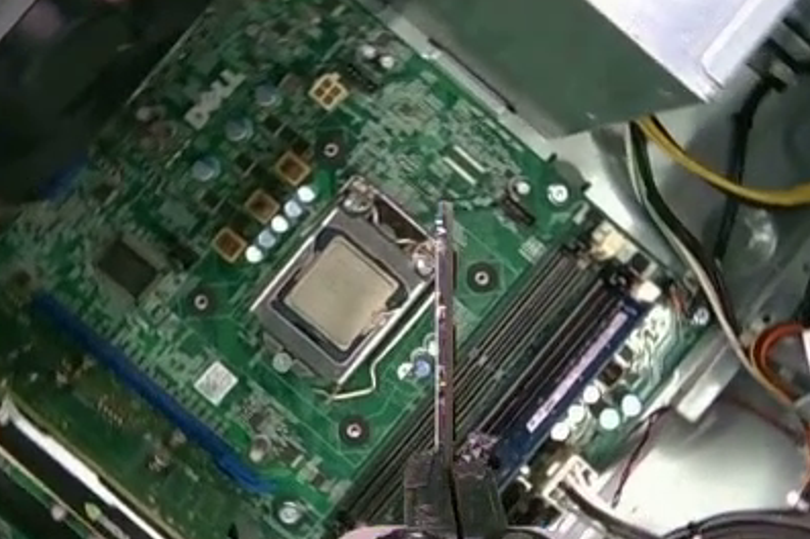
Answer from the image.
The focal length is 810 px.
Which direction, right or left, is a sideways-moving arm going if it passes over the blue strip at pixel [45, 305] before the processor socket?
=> right
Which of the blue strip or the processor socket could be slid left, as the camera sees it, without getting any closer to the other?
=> the blue strip
